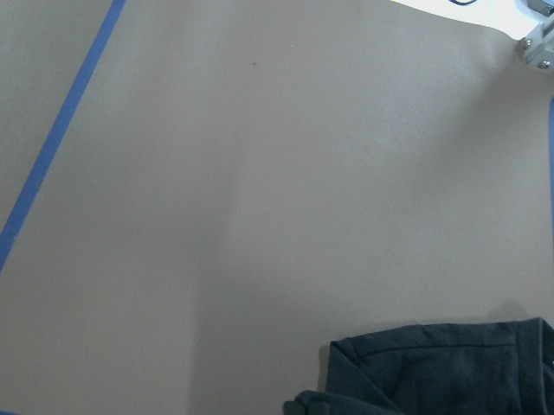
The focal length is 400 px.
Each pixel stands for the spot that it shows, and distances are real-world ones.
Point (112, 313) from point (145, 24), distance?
229 millimeters
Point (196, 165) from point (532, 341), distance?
271 millimeters
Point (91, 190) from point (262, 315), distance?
145 millimeters
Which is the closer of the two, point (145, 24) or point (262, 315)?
Point (262, 315) sits closer.
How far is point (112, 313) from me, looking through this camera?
The depth is 254 millimeters.
